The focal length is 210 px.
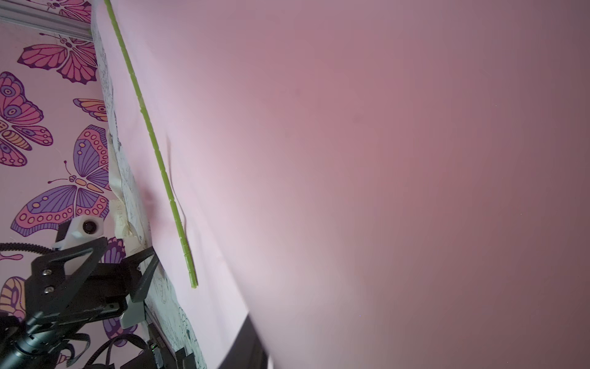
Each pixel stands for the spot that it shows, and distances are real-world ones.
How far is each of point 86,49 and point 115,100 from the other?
0.343 meters

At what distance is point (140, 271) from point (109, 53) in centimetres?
40.7

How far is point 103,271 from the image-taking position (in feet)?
0.978

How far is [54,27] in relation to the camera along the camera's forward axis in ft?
1.838

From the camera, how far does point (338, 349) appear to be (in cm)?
6.1

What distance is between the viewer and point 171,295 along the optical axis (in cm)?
32.1

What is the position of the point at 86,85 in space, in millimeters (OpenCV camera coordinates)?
(-591, -255, 602)

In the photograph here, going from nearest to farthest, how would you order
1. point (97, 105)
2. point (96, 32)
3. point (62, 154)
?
point (96, 32), point (62, 154), point (97, 105)

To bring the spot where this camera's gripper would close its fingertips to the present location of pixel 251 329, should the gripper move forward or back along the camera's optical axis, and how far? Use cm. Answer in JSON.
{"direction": "back", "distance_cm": 2.6}

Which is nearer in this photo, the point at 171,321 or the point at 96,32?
the point at 171,321

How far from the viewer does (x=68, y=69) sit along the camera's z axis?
579 mm

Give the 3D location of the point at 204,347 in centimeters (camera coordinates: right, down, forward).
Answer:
(-9.5, 17.6, 23.2)

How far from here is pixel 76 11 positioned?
0.554m

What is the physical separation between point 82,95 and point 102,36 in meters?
0.253

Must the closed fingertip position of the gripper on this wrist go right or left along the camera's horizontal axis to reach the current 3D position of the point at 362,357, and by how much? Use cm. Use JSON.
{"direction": "right", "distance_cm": 3.2}

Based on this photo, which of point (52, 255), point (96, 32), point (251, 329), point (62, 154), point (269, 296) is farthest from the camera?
point (62, 154)

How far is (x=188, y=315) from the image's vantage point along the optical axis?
0.861 feet

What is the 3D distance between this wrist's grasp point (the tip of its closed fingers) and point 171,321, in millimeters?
354

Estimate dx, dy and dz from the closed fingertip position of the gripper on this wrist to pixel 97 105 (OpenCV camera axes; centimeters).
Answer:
(-56.9, -25.5, 52.0)

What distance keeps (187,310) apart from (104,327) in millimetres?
552

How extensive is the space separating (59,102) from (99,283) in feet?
1.830

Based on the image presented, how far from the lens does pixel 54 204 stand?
53.6 centimetres

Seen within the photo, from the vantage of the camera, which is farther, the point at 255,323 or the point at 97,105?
the point at 97,105

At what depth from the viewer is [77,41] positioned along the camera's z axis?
0.599 metres

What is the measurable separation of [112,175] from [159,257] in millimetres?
332

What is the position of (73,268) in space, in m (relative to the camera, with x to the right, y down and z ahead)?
(-0.254, 0.098, 0.244)

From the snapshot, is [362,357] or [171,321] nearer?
[362,357]
